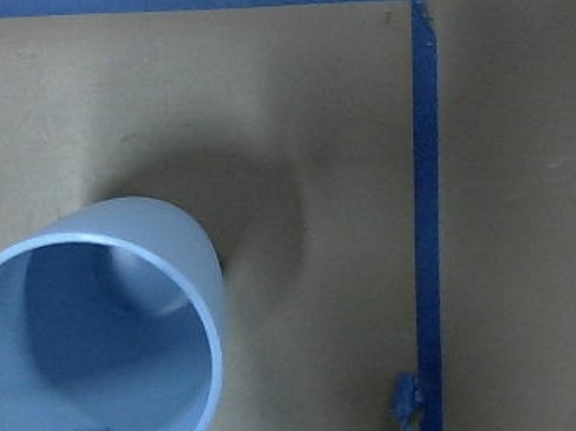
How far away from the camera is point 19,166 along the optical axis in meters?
0.315

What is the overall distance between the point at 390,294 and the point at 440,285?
0.021 meters

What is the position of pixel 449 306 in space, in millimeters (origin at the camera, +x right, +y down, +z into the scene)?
(67, 38, 327)

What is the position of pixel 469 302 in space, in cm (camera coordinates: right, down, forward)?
(7.6, 3.6, 32.7)

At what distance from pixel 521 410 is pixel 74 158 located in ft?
0.708

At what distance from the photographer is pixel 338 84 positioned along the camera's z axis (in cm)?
30.5

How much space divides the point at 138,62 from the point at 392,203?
0.381 ft

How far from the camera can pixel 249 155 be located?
31.2 cm

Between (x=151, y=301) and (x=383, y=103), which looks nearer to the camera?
(x=383, y=103)

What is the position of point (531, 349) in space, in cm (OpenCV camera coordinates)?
(10.3, 5.7, 33.2)

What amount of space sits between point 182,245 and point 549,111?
157 millimetres

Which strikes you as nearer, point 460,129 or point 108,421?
point 108,421

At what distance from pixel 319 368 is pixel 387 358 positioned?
0.094ft

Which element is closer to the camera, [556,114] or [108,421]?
[108,421]

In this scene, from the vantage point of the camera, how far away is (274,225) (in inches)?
12.59

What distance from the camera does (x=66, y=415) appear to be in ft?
0.878

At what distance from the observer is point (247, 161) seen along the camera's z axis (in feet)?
1.027

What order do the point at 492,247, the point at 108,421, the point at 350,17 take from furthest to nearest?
the point at 492,247 → the point at 350,17 → the point at 108,421

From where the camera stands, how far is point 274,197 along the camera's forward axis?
0.317 m

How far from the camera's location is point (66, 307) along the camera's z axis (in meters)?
0.300

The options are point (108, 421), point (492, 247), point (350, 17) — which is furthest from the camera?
point (492, 247)

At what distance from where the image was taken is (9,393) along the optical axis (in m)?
0.254
